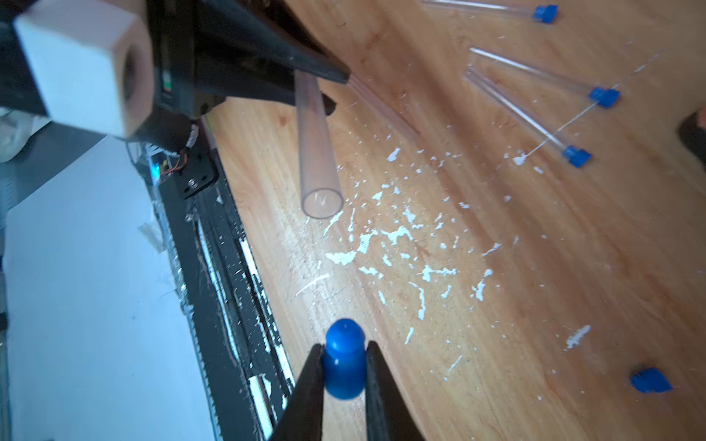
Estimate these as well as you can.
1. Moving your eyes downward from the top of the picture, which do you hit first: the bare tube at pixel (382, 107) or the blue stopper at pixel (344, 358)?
the bare tube
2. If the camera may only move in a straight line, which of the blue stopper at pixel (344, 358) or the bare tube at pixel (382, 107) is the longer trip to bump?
the bare tube
